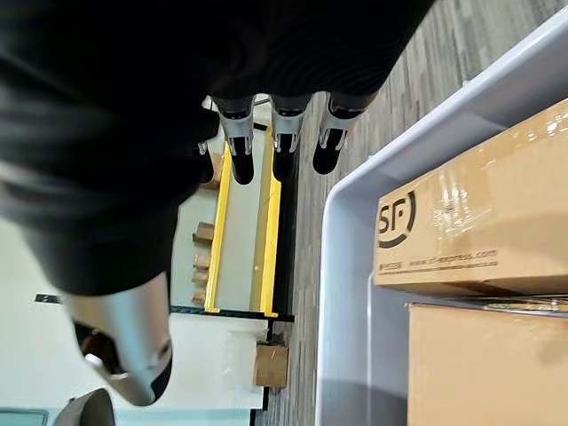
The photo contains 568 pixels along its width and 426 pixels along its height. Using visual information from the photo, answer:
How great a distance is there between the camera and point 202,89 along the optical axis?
0.183ft

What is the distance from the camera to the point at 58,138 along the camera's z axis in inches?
1.88

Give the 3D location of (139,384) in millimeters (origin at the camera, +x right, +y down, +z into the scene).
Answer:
(-37, 44, 79)

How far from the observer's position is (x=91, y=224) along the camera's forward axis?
0.055 m

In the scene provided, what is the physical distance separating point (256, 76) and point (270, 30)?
0.65 inches

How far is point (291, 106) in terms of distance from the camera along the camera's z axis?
13.2 centimetres

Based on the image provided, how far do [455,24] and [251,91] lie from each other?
1.233 meters

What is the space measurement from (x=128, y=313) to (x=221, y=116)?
10.6cm

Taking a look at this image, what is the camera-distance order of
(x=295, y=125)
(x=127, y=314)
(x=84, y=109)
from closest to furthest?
(x=84, y=109)
(x=127, y=314)
(x=295, y=125)

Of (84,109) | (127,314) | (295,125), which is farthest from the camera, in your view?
(295,125)

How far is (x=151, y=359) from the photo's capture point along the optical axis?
7.7 centimetres

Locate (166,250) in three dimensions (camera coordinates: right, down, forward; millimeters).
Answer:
(-25, 6, 68)

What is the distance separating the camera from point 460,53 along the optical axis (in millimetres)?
904

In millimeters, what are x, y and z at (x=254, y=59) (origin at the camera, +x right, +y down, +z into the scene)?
(-4, -37, 62)

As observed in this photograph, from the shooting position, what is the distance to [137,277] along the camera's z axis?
6.4 cm

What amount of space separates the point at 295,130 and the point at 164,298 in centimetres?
11.7

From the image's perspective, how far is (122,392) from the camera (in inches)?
3.15

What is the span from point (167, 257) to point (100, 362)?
33 millimetres

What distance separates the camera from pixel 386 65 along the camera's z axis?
0.256 ft

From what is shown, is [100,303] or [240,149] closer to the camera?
[100,303]

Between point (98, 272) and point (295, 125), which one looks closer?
point (98, 272)

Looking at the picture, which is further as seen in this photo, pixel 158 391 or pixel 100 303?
pixel 158 391

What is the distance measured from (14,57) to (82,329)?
58 millimetres
